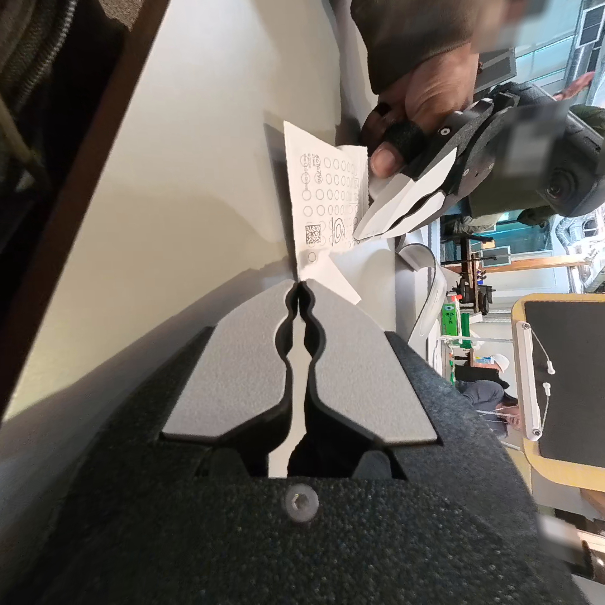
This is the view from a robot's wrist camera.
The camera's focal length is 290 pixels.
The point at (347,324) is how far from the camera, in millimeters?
Approx. 100mm
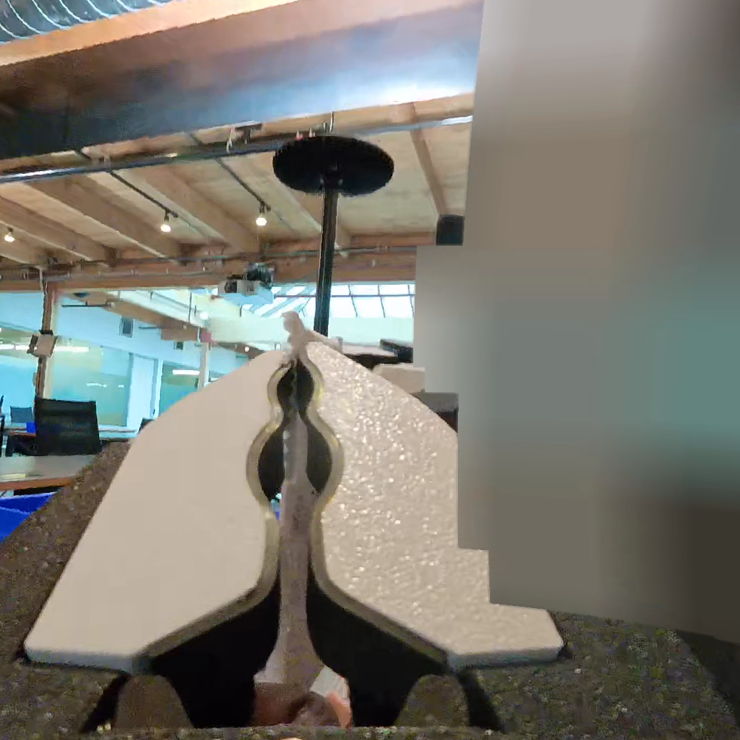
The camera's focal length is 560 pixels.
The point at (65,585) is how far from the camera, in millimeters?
Approx. 65mm
